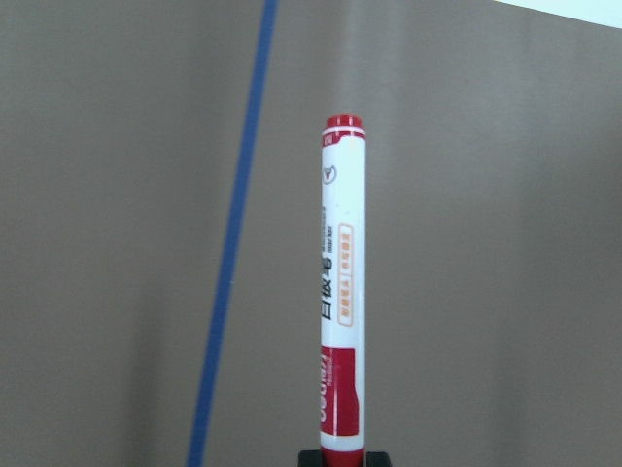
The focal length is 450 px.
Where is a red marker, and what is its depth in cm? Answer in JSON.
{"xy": [342, 359], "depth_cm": 13.7}
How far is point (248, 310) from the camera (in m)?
0.311
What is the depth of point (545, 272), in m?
0.332
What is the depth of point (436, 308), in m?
0.321
